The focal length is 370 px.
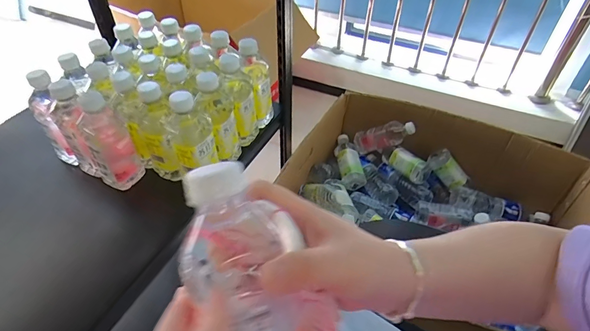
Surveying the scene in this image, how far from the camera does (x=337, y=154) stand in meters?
1.05

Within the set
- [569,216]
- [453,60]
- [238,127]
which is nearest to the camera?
[238,127]

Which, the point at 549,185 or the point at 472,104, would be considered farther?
the point at 472,104

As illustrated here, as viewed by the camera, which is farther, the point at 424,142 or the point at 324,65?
the point at 324,65

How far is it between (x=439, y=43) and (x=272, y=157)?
0.93 m

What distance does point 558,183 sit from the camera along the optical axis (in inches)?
34.60

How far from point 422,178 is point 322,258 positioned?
831 millimetres

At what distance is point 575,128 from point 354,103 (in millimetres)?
930

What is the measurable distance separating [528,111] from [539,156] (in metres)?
0.71

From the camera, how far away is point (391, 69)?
5.234 ft

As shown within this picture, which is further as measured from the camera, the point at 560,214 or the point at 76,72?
the point at 560,214

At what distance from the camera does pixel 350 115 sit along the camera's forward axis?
1.03 metres

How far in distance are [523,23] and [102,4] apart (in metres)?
1.45

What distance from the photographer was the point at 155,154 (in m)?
0.59

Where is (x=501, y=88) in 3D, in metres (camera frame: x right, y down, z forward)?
(0.839, -0.313, 1.492)

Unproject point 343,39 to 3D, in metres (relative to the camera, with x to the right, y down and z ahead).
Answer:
(0.242, -0.624, 1.814)

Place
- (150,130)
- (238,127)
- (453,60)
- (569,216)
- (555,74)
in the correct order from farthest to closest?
(453,60) → (555,74) → (569,216) → (238,127) → (150,130)

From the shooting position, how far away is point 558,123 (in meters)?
1.36

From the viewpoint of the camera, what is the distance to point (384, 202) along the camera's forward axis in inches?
37.76

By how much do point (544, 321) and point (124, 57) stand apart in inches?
26.47

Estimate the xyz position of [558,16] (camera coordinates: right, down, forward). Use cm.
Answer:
(98.2, -55.5, 136.4)

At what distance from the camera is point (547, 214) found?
907 mm

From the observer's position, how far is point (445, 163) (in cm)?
97.3
